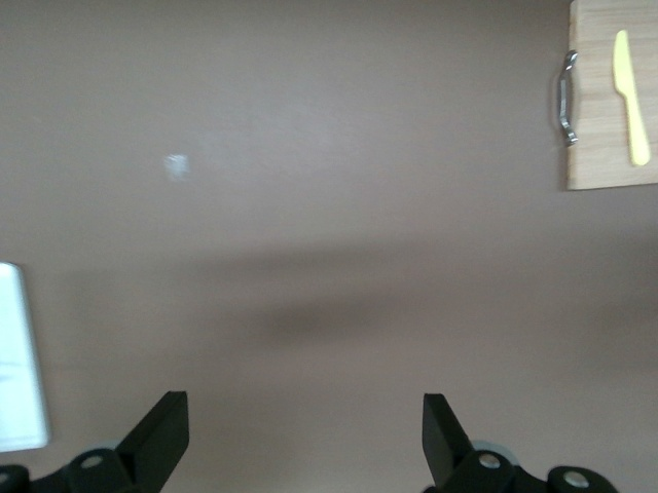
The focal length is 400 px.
Question: I'd like the distance from the camera to the spot at (186, 97).
Answer: 47.9 cm.

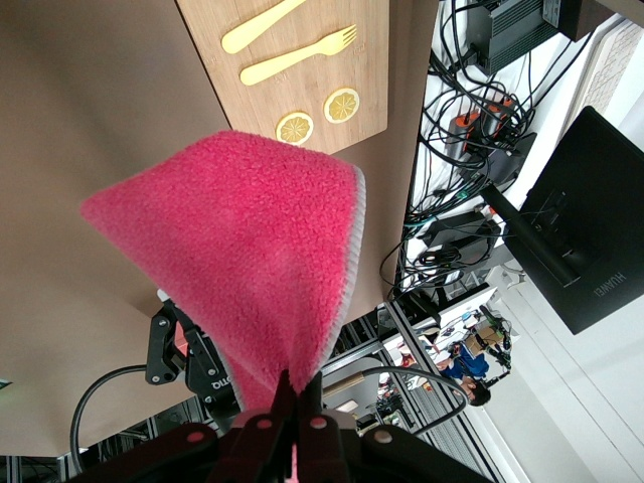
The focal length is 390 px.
Question: I'd like the distance from the camera to the spot at (628, 159).
Answer: 63.0 cm.

